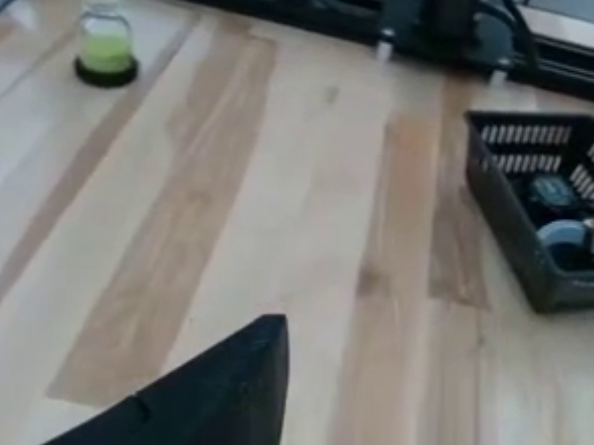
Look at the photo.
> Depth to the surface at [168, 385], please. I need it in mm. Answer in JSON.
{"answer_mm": 81}
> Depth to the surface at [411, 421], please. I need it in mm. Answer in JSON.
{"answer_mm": 331}
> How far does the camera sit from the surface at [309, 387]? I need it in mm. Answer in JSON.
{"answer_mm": 338}
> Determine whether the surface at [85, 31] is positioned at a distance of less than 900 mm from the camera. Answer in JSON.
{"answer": true}
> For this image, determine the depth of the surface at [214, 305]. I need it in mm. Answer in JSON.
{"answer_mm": 370}
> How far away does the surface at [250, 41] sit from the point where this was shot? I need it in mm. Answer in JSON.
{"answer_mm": 578}
